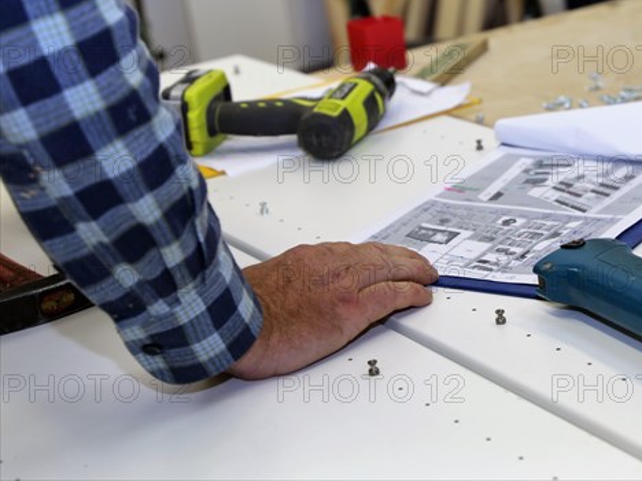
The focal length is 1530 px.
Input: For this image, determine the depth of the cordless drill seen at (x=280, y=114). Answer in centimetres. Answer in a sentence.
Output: The cordless drill seen at (x=280, y=114) is at a depth of 144.5 centimetres.
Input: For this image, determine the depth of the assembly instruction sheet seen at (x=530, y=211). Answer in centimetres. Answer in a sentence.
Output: The assembly instruction sheet seen at (x=530, y=211) is at a depth of 124.7 centimetres.
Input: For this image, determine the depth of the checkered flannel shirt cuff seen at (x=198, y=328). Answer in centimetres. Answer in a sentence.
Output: The checkered flannel shirt cuff seen at (x=198, y=328) is at a depth of 103.5 centimetres.
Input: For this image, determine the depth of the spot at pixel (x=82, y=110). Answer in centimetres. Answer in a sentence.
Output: The spot at pixel (x=82, y=110) is at a depth of 96.6 centimetres.
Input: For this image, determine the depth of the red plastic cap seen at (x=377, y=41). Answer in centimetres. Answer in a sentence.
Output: The red plastic cap seen at (x=377, y=41) is at a depth of 168.1 centimetres.
